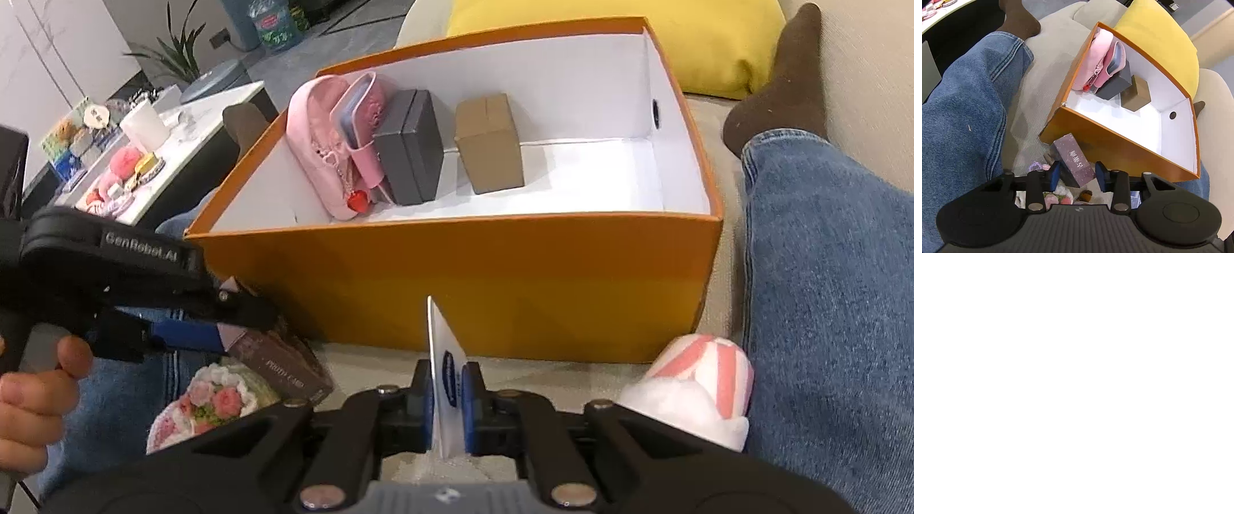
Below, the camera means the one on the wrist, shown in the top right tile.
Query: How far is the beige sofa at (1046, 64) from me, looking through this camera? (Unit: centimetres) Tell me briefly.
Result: The estimated depth of the beige sofa at (1046, 64) from the camera is 29.2 cm.
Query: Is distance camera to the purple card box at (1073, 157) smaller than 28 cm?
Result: Yes.
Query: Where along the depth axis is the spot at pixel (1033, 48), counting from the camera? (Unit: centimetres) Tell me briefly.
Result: The distance between the lens and the spot at pixel (1033, 48) is 29.4 cm.
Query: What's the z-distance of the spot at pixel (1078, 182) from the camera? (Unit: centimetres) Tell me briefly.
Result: From where the picture was taken, the spot at pixel (1078, 182) is about 13.0 cm away.
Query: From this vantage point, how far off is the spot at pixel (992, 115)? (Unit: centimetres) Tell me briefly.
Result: From where the picture was taken, the spot at pixel (992, 115) is about 13.1 cm away.
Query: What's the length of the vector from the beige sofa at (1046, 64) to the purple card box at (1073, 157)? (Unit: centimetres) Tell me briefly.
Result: From the beige sofa at (1046, 64) to the purple card box at (1073, 157) it is 24.1 cm.
